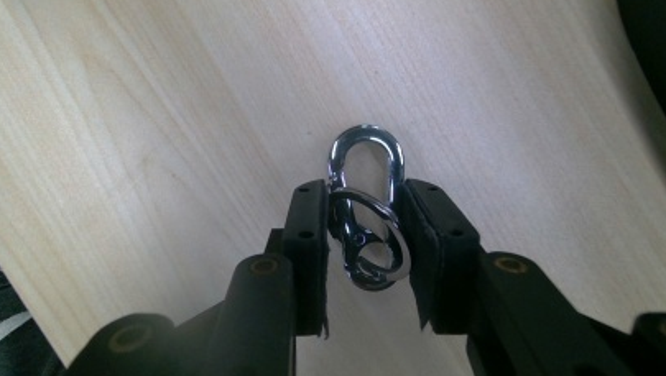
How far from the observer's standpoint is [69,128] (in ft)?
0.400

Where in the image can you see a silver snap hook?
[365, 207]

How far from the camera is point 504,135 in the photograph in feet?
0.368

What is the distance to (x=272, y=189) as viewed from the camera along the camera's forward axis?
11.9 centimetres

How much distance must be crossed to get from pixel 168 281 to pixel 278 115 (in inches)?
2.77

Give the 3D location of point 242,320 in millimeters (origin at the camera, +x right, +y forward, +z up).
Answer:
(-14, 56, -21)

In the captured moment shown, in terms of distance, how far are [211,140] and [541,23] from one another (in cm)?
11.0

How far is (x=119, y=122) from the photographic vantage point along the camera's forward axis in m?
0.120

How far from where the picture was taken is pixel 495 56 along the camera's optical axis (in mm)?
110

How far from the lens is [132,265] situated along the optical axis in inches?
4.95

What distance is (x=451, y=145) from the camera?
11.4 centimetres

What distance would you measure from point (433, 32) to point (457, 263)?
7.5 cm

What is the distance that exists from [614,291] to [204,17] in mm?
160

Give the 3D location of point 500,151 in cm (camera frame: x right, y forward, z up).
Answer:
(5.3, 11.3, 1.1)

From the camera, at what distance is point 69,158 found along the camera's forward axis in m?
0.123
